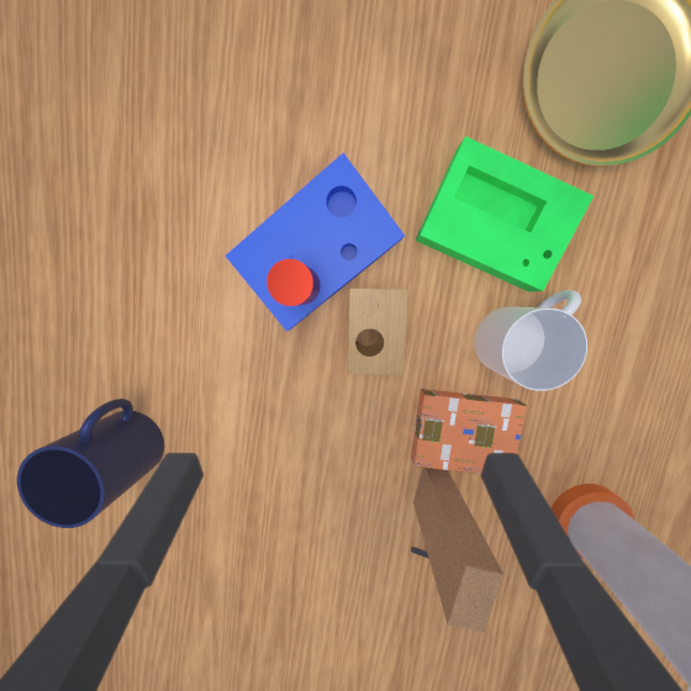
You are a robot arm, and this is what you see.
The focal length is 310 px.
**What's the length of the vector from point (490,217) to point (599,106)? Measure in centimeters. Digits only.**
16

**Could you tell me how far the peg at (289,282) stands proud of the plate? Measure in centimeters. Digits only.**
6

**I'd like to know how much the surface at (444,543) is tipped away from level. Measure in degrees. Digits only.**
90

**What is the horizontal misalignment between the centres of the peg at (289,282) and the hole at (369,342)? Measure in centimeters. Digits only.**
9

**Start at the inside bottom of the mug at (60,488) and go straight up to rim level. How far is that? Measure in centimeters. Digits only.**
9

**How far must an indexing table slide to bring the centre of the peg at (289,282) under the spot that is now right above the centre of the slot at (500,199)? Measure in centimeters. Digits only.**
22

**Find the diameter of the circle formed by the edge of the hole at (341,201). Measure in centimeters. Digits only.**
3

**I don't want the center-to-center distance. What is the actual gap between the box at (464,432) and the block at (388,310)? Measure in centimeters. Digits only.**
4

